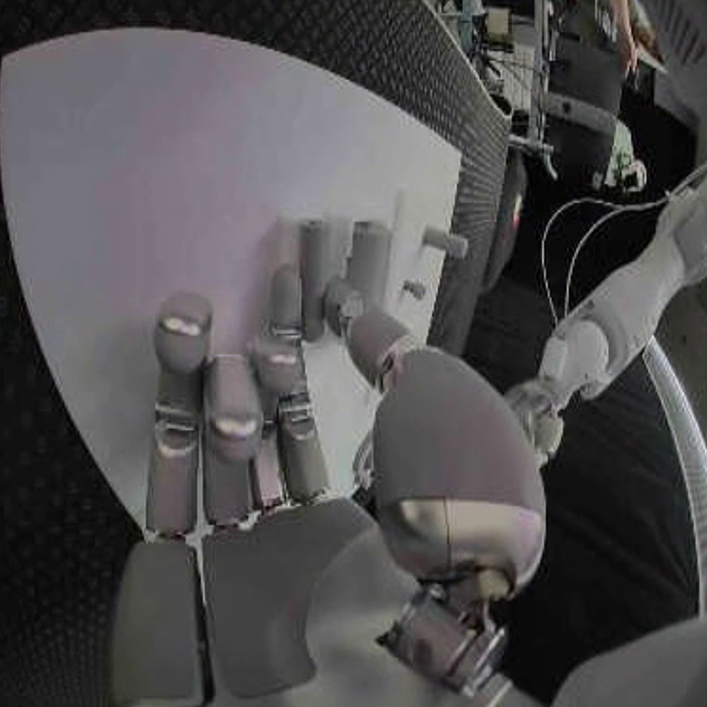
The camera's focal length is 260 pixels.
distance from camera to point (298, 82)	9.5 centimetres
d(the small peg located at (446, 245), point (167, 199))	22.3 centimetres
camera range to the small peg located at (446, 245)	22.7 centimetres
